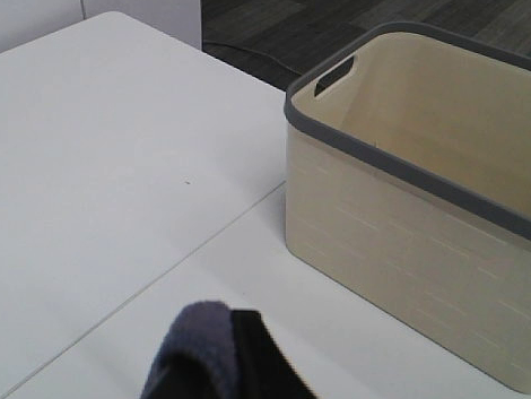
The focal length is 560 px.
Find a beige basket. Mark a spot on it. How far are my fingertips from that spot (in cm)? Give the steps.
Where the fingertips would meet: at (222, 351), depth ≈ 12.1 cm
Beige basket: at (436, 144), depth ≈ 70.9 cm
Forward = object depth - fingertip depth = 70.9 - 12.1 = 58.8 cm
Right of the fingertips ≈ 27.1 cm
Down from the fingertips ≈ -10.9 cm
Straight-line distance = sqrt(forward^2 + right^2 + down^2) = sqrt(58.8^2 + 27.1^2 + (-10.9)^2) = 65.7 cm
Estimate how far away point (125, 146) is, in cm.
82.9
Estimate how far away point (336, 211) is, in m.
0.57
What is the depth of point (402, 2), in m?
2.75
